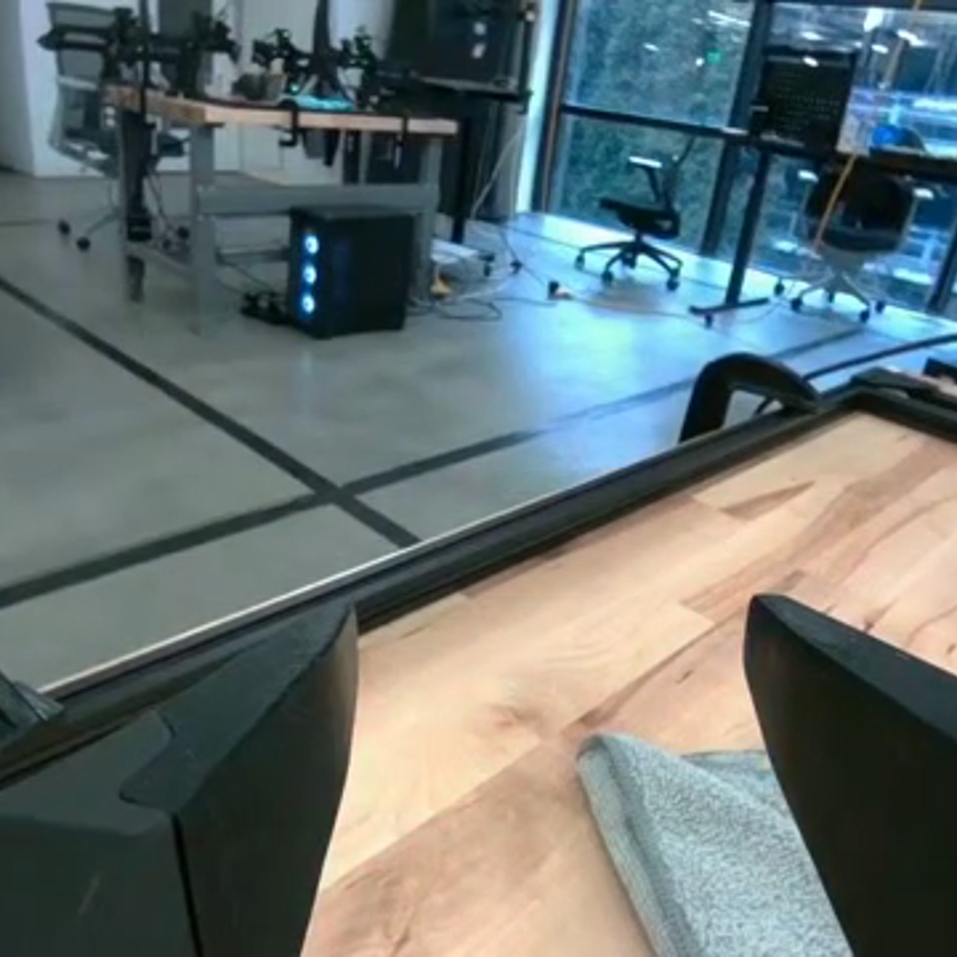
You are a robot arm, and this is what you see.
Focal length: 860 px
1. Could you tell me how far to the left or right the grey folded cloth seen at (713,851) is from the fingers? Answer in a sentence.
The left/right gap between the gripper fingers and the grey folded cloth seen at (713,851) measures 0.07 m right.
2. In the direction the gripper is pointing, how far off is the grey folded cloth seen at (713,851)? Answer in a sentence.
In the gripper's forward direction, the gap from the tips to the grey folded cloth seen at (713,851) measures 0.12 m.
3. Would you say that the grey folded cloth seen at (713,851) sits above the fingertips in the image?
No.
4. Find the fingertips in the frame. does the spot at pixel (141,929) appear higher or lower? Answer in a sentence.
The spot at pixel (141,929) is lower in the frame.
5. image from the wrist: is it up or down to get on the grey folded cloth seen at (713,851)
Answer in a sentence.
To line up on the grey folded cloth seen at (713,851), the camera view shows the gripper should go down.
